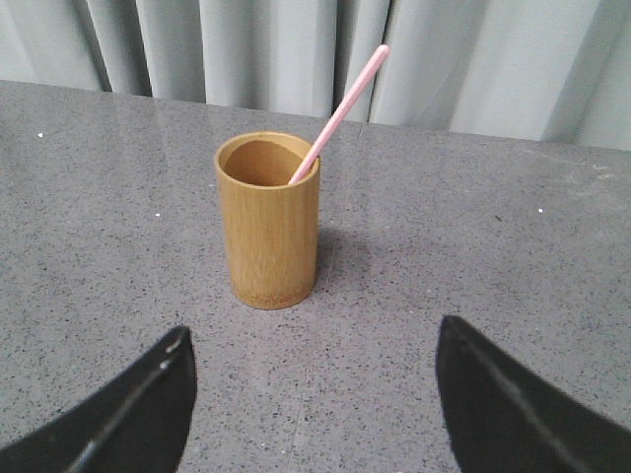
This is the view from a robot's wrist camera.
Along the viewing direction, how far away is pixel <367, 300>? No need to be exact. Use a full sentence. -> Pixel <367, 300> lies at roughly 0.43 m from the camera.
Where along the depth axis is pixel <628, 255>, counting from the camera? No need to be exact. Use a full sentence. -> In this image, the depth of pixel <628, 255> is roughly 0.49 m.
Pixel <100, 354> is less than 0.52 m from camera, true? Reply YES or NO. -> YES
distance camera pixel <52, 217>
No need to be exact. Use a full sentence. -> The range from the camera to pixel <52, 217> is 0.50 m.
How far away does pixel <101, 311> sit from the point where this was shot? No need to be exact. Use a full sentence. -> The camera sees pixel <101, 311> at a depth of 0.41 m.
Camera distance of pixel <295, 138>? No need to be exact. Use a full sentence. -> From the lens, pixel <295, 138> is about 0.39 m away.
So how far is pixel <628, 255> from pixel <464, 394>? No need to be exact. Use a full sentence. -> Measured point to point, pixel <628, 255> and pixel <464, 394> are 0.49 m apart.
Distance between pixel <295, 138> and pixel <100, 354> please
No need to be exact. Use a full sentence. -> A straight line from pixel <295, 138> to pixel <100, 354> would be 0.23 m long.
